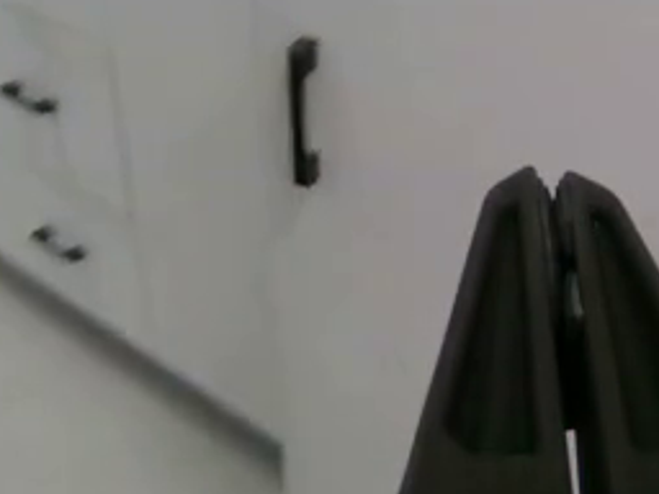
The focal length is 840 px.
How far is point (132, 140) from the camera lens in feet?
3.699

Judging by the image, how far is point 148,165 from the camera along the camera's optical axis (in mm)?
1119

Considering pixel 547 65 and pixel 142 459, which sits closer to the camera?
pixel 547 65

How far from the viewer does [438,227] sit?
0.674 meters

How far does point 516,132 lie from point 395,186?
0.130 meters

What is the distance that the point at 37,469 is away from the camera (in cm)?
118.0

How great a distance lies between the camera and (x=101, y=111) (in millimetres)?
1170

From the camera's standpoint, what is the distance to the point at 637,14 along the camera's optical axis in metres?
0.501

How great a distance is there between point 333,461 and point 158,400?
0.453 m

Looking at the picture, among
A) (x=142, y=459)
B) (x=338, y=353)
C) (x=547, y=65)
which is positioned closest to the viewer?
(x=547, y=65)

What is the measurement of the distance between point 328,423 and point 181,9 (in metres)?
0.458

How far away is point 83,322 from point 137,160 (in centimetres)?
41.3

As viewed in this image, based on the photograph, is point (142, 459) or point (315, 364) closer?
point (315, 364)

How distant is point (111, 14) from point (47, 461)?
0.579 meters

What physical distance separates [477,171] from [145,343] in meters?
0.785

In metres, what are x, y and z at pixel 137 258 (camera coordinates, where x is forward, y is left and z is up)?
(1.238, 0.252, -0.017)

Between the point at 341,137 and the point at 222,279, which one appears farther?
the point at 222,279

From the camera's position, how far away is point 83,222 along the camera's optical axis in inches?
52.62

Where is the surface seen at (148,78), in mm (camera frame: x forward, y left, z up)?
(1041, 203, 196)

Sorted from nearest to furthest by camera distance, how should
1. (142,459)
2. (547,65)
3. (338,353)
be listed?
(547,65) → (338,353) → (142,459)

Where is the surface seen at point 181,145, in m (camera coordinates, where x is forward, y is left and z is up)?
(1.028, 0.163, 0.117)

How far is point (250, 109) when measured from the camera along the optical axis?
0.882 meters

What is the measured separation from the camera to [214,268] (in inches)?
42.14
